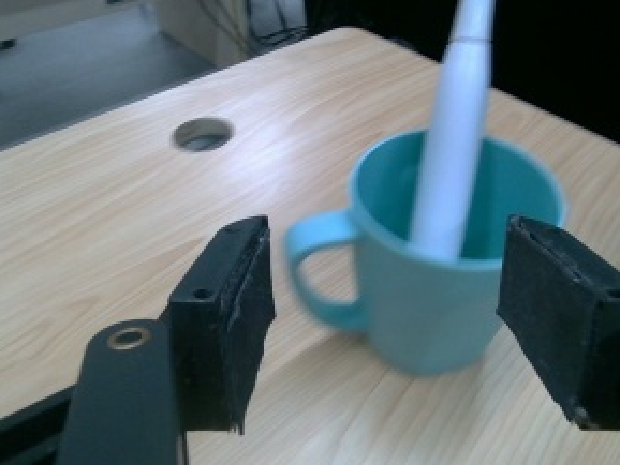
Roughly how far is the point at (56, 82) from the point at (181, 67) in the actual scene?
40.8 cm
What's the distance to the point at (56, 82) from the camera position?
160.5 cm
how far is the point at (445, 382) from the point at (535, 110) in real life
28.6 cm
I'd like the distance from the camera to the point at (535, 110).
40.4 cm
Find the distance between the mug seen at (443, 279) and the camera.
17.3 cm
